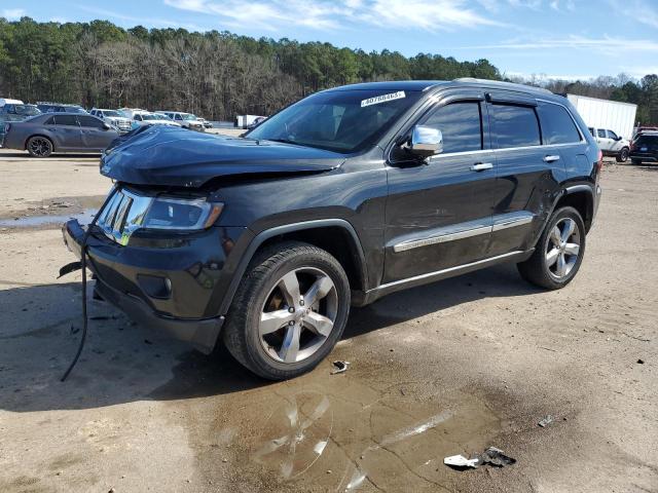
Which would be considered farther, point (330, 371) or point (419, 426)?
point (330, 371)

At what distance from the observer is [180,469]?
102 inches

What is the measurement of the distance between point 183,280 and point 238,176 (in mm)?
643

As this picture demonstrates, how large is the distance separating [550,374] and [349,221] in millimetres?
1731

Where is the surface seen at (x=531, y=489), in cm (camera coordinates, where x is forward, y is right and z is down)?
(254, 93, 112)

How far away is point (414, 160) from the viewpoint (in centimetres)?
380

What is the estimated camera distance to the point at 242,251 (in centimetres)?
303

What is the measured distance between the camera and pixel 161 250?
298 centimetres

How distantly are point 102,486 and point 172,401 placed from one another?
2.53 ft

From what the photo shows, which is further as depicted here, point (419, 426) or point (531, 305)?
point (531, 305)

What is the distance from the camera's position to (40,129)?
17.3 metres

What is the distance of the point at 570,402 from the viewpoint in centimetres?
335

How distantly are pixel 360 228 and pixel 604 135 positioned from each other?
32846mm

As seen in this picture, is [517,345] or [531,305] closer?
[517,345]

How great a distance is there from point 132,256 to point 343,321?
1396 millimetres

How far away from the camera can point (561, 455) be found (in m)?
2.80

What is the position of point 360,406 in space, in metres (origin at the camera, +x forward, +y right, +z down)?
(3.21, 0.18, 0.94)

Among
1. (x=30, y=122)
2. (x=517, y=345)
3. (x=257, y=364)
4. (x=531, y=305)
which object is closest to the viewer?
(x=257, y=364)

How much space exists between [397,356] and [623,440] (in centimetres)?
147

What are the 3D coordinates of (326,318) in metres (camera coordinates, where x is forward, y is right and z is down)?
(3.52, -0.02, 0.47)

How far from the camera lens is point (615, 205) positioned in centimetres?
1230

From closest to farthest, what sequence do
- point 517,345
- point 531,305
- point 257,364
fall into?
point 257,364 → point 517,345 → point 531,305

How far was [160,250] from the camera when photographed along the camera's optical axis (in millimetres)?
2980
